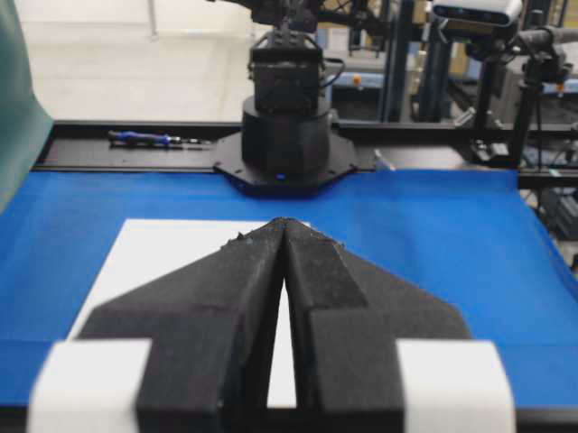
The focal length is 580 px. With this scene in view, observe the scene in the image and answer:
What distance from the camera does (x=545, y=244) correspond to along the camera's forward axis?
2.202 feet

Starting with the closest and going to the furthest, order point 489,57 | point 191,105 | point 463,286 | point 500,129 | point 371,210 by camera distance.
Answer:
1. point 463,286
2. point 489,57
3. point 371,210
4. point 500,129
5. point 191,105

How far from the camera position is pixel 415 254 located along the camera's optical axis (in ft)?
0.486

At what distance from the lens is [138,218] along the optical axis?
0.712 metres

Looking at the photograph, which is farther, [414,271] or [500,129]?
[500,129]

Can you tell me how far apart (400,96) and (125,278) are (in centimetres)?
193.5

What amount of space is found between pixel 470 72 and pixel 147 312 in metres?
3.178

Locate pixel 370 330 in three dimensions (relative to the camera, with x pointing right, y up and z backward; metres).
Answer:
(0.010, -0.013, -0.064)

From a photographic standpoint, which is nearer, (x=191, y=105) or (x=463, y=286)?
(x=463, y=286)

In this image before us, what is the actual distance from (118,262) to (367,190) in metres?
0.672

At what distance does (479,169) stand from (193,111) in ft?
6.618

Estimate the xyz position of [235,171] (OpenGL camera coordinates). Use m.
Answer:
(-0.060, 0.057, -0.785)

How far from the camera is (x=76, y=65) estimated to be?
3258 mm

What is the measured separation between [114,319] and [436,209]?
0.707 m

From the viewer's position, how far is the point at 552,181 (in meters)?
0.796

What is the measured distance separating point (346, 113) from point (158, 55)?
1.572 m

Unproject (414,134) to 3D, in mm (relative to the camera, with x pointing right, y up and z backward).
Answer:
(219, 128, -927)

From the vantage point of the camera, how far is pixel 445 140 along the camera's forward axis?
36.45 inches

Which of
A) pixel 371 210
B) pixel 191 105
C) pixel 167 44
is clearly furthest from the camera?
pixel 167 44

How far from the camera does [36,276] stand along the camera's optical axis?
0.111 m

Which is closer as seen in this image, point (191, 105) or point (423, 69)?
point (423, 69)

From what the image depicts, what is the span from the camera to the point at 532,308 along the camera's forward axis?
0.094 metres

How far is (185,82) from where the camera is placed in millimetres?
3032
